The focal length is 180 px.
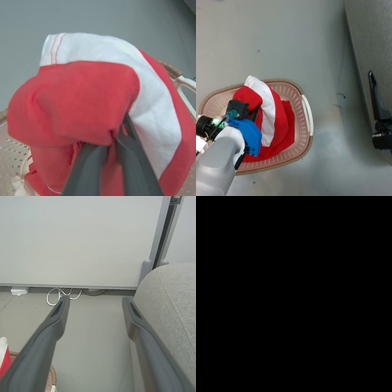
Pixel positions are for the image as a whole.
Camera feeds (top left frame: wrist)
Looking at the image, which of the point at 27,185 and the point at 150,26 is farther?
the point at 150,26

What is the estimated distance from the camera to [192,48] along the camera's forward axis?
0.42 m

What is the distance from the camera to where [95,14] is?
1.455ft

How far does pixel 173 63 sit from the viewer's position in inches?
16.08

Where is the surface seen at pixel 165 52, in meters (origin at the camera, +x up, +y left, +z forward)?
(0.108, -0.162, 0.417)

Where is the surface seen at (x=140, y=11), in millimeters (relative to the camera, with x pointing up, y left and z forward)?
(222, -111, 452)

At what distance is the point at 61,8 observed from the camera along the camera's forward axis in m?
0.45

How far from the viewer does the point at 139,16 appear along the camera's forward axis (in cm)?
44.7

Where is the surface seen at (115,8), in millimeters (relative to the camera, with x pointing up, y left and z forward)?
(227, -45, 453)

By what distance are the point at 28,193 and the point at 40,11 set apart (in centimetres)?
38.7

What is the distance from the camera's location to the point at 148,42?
1.391ft

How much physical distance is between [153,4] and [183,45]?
0.457ft

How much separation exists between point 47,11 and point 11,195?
38.9 centimetres

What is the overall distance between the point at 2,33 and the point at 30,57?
9.0cm

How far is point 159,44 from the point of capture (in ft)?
1.39

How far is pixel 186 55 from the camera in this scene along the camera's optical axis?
1.366 feet

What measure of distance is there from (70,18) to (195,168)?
15.91 inches

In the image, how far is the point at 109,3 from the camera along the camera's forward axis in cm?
45.6

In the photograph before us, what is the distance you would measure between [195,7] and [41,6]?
361 millimetres

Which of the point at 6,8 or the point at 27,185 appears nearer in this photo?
the point at 27,185
